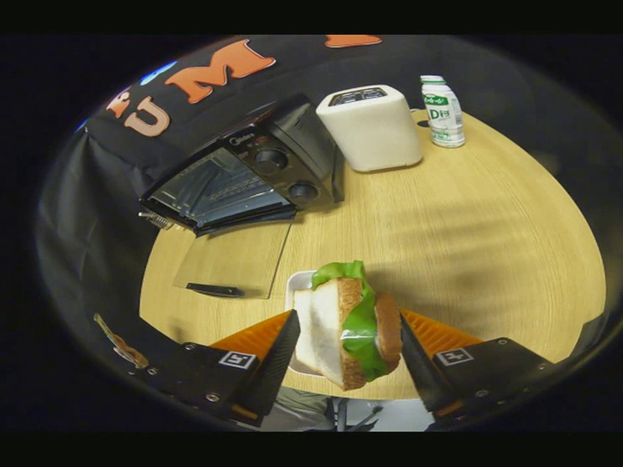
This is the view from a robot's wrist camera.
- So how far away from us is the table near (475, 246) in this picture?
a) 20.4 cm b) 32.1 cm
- a) 20.4 cm
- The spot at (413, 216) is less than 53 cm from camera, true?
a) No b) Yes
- b) Yes
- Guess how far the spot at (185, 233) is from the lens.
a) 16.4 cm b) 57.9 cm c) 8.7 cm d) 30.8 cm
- b) 57.9 cm
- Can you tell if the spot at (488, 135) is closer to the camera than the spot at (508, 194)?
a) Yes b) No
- b) No
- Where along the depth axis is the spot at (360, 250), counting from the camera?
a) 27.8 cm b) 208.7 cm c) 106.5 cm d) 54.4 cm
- a) 27.8 cm
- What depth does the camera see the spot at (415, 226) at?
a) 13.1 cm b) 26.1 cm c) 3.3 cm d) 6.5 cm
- b) 26.1 cm
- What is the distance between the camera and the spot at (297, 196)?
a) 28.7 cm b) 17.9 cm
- a) 28.7 cm
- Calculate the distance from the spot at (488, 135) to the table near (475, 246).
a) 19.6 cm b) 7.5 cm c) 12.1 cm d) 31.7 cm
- d) 31.7 cm
